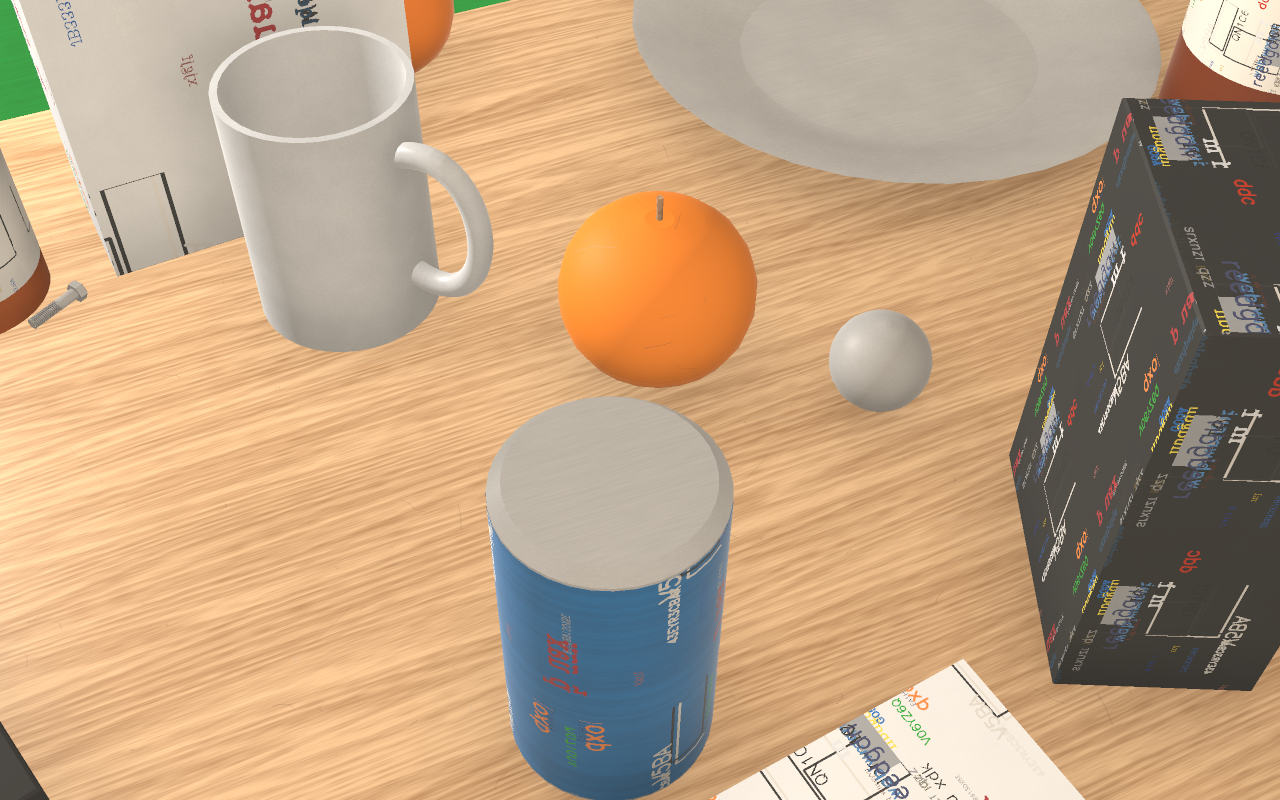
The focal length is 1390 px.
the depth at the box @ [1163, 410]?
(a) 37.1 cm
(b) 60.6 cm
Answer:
a
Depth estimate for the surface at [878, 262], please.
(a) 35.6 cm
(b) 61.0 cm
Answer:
b
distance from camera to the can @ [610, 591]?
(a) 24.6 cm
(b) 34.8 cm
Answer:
b
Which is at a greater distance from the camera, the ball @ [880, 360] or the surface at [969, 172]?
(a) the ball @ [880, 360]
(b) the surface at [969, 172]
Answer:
b
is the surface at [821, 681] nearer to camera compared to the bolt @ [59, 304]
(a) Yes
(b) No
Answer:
a
